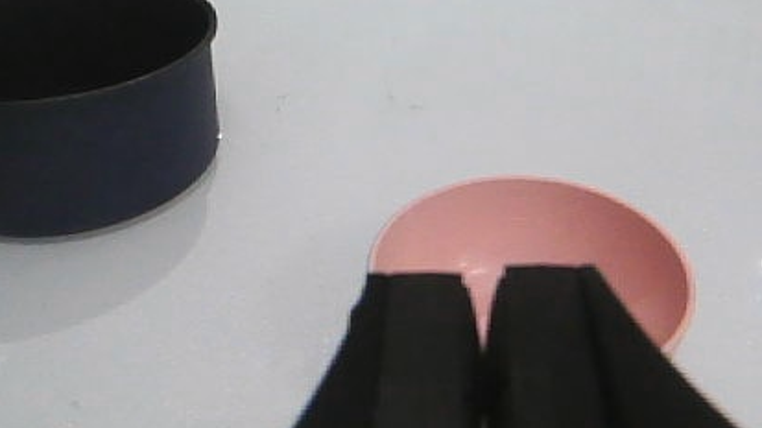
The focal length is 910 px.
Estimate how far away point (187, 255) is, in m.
0.465
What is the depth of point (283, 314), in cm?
42.9
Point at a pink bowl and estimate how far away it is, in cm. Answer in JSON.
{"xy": [473, 229], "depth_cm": 42.9}
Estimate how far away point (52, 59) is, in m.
0.580
